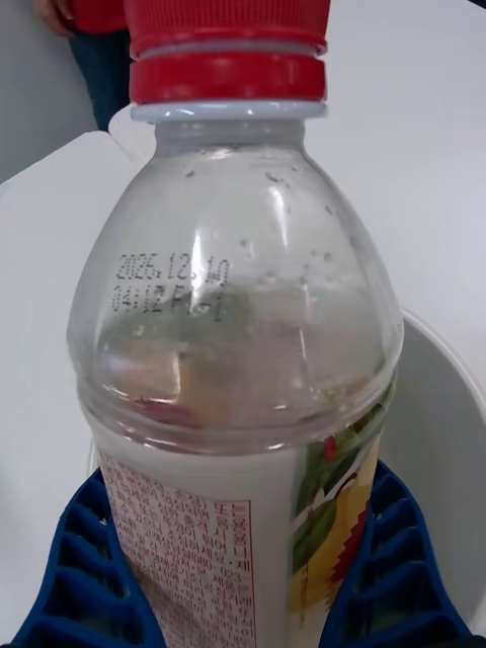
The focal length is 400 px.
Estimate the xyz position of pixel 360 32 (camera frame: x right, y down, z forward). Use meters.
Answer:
(0.201, -0.484, 0.647)

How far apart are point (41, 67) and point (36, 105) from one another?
0.104 meters

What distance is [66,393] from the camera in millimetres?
471

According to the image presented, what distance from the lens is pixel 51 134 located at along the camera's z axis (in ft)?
4.116

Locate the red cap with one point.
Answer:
(228, 47)

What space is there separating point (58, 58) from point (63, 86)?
2.91 inches

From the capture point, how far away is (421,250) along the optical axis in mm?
479

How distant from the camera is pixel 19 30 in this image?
1037 mm

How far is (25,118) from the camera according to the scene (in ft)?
3.847

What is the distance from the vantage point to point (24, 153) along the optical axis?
1.229 m

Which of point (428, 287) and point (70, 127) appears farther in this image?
point (70, 127)

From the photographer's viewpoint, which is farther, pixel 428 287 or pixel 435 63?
pixel 435 63

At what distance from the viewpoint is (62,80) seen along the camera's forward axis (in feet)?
3.891

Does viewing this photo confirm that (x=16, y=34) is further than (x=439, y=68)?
Yes

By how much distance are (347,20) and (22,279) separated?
26.37 inches

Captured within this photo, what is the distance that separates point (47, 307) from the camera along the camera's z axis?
0.520 m

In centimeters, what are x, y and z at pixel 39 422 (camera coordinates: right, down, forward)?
(-23.1, 11.1, 46.0)

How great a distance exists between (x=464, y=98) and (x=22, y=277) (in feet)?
2.215
